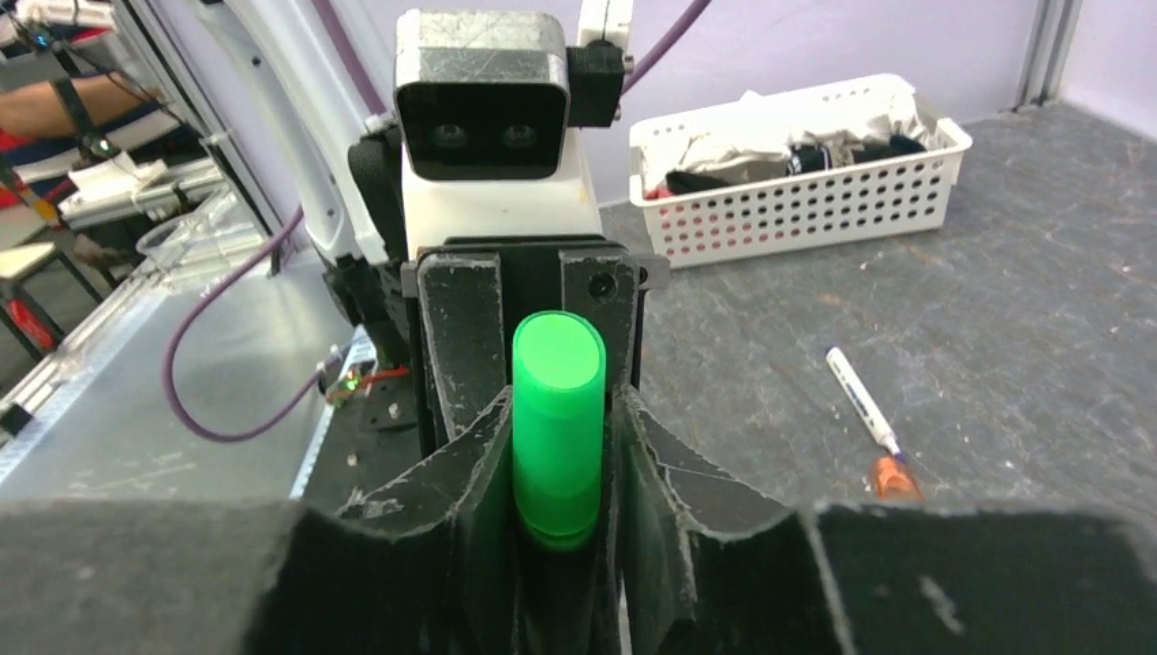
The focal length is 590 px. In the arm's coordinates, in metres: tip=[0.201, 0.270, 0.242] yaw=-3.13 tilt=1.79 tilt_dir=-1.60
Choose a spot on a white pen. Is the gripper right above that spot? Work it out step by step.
White pen: pixel (869, 412)
Spot straight below the gripper: below the image
Gap right in the image ≈ 0.160 m
Gap up in the image ≈ 0.173 m
Image right, in the arm's axes = (cos(yaw), sin(yaw)) = (cos(-3.13), sin(-3.13)) = (-1.000, -0.012)
Image up, in the arm's axes = (-sin(yaw), cos(yaw)) = (0.012, -1.000)
Move = gap right × image right + gap up × image up = 0.160 × (-1.000, -0.012) + 0.173 × (0.012, -1.000) = (-0.158, -0.175) m
New position = tip + move = (0.201, 0.270) + (-0.158, -0.175) = (0.043, 0.095) m
Length of the move = √((-0.158)² + (-0.175)²) = 0.236 m
Lined up (within 0.02 m)? 0.236 ≥ 0.02, so no
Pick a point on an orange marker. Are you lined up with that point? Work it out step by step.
Orange marker: pixel (894, 481)
Spot straight below the gripper: below the image
Gap right in the image ≈ 0.153 m
Gap up in the image ≈ 0.116 m
Image right, in the arm's axes = (cos(yaw), sin(yaw)) = (cos(-3.13), sin(-3.13)) = (-1.000, -0.012)
Image up, in the arm's axes = (-sin(yaw), cos(yaw)) = (0.012, -1.000)
Move = gap right × image right + gap up × image up = 0.153 × (-1.000, -0.012) + 0.116 × (0.012, -1.000) = (-0.152, -0.118) m
New position = tip + move = (0.201, 0.270) + (-0.152, -0.118) = (0.049, 0.152) m
Length of the move = √((-0.152)² + (-0.118)²) = 0.192 m
Lined up (within 0.02 m)? 0.192 ≥ 0.02, so no
